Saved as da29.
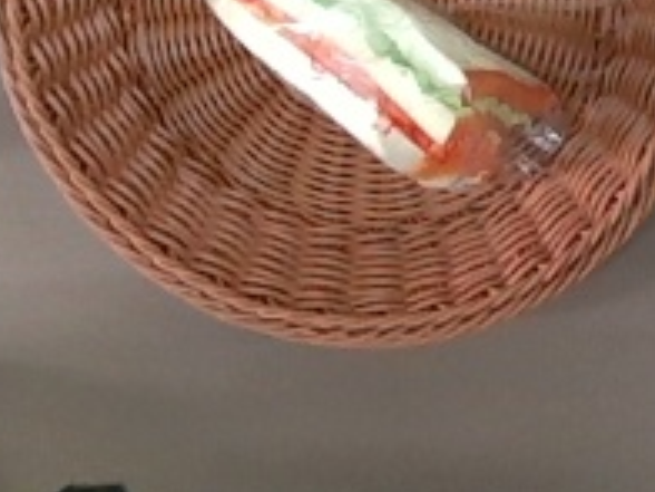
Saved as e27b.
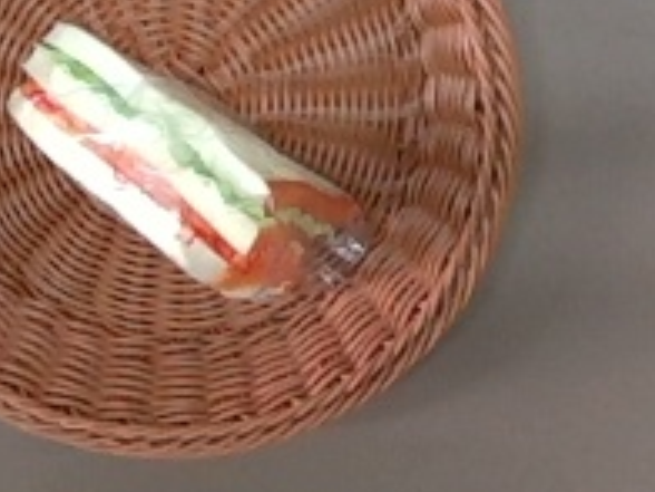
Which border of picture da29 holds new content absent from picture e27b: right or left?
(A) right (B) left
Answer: (B)
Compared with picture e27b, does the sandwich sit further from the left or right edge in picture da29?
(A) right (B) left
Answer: (B)
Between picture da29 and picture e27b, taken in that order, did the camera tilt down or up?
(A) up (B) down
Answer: (A)
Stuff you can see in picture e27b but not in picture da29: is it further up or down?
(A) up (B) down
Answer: (A)
